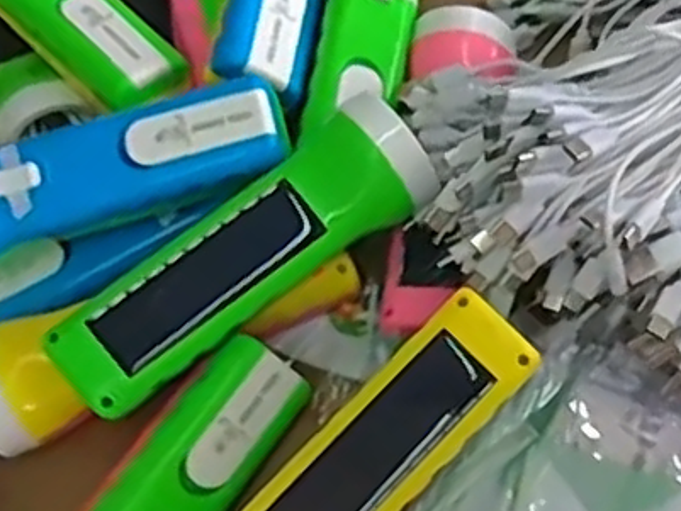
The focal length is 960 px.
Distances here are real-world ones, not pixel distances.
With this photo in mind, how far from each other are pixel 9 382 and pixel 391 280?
157 millimetres

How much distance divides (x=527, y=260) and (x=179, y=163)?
0.491 ft

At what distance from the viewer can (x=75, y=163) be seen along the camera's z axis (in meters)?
0.421

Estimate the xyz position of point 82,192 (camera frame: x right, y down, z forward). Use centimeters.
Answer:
(-10.2, -2.5, 42.2)

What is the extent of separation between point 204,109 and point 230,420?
12.7 cm

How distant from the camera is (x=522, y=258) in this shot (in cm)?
36.3

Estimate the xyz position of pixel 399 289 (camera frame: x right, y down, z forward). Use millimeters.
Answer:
(26, 15, 415)

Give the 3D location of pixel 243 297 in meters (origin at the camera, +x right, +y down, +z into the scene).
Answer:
(-0.037, 0.017, 0.397)

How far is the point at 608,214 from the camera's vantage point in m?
0.343

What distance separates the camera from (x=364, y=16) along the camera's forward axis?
0.460m

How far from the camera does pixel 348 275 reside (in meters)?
0.432

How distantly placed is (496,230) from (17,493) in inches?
8.87

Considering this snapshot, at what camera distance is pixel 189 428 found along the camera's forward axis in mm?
394

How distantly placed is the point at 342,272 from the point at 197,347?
2.85 inches

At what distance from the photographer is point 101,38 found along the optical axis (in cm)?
46.7

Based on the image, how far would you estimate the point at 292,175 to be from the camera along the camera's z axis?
39.9cm

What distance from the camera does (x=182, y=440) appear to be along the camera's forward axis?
391 millimetres
